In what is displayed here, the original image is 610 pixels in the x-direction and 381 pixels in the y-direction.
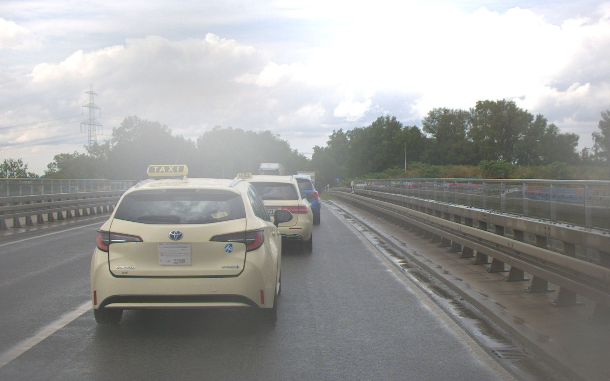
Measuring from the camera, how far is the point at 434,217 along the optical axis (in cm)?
2122

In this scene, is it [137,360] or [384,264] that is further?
[384,264]

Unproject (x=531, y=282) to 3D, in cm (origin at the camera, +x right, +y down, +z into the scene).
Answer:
(288, 120, 1376)

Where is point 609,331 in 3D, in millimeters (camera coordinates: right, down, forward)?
(2719, 1283, 9664)

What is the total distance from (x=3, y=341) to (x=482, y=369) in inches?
168

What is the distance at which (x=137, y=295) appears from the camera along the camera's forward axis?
9559 millimetres

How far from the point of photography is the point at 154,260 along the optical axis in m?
9.63

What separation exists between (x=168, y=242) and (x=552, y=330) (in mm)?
3591

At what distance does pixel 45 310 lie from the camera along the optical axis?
1169 centimetres

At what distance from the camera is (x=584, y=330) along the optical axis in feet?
31.8

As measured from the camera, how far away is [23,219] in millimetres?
28767

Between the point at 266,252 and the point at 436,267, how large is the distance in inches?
287

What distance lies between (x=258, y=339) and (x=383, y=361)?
161cm

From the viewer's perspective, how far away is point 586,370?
8.02m

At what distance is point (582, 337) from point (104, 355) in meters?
4.14

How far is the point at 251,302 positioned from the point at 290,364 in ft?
3.38

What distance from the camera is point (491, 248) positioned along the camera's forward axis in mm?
14643

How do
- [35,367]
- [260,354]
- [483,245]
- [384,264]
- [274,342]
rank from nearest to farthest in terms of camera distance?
[35,367], [260,354], [274,342], [483,245], [384,264]

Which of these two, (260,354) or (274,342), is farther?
(274,342)

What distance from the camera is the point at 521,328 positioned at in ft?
33.0

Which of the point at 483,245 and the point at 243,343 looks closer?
the point at 243,343

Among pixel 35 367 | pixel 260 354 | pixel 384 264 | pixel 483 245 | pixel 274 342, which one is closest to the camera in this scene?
pixel 35 367

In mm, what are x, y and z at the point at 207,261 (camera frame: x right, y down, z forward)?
(-848, 657, 9642)
